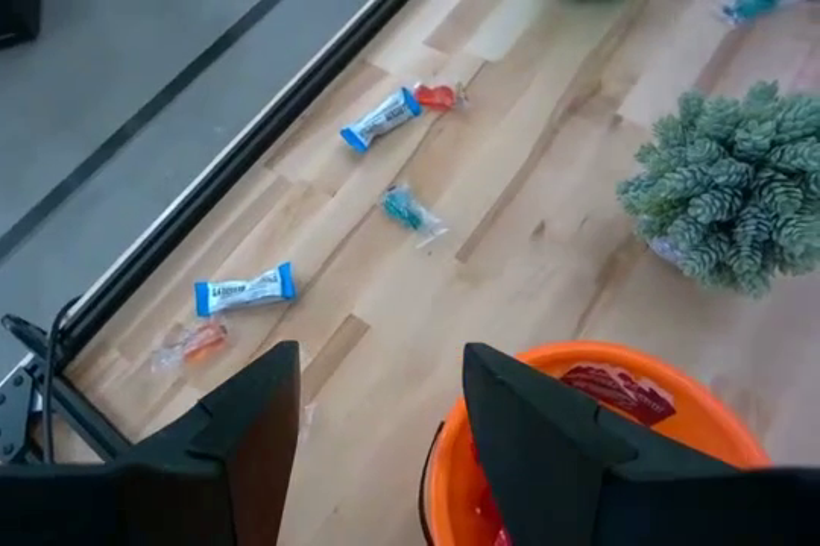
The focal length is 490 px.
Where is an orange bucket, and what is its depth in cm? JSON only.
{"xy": [703, 425], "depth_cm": 25.6}
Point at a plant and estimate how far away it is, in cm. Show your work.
Pixel: (720, 199)
Endpoints: (719, 97), (719, 285)
Apparent size = 285 - 97 = 188 px
Real size ~ 12.8 cm
Distance = focal length * real size / apparent size = 490 * 12.8 / 188 = 33.4 cm
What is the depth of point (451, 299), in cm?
42.8
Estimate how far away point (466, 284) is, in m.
0.432
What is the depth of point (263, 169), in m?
0.511
